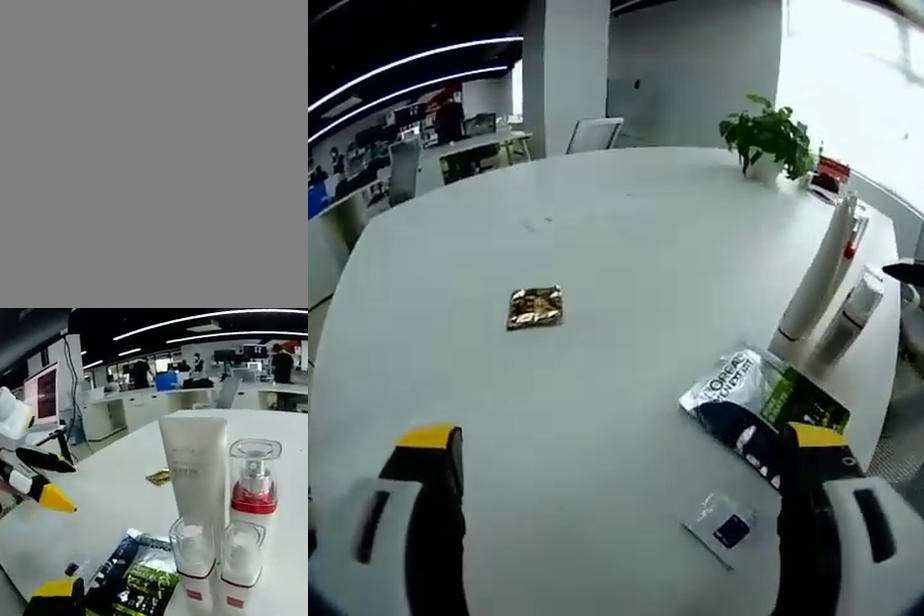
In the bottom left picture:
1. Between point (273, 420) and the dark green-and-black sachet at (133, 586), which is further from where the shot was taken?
Point (273, 420).
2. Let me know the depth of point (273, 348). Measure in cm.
411.1 centimeters.
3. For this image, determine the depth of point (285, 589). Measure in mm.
175 millimeters.
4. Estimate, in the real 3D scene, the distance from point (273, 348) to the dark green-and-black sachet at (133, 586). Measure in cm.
562.5 centimeters.
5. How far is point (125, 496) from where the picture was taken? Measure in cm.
45.7 centimeters.
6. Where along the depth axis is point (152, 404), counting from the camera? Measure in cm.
286.2 centimeters.
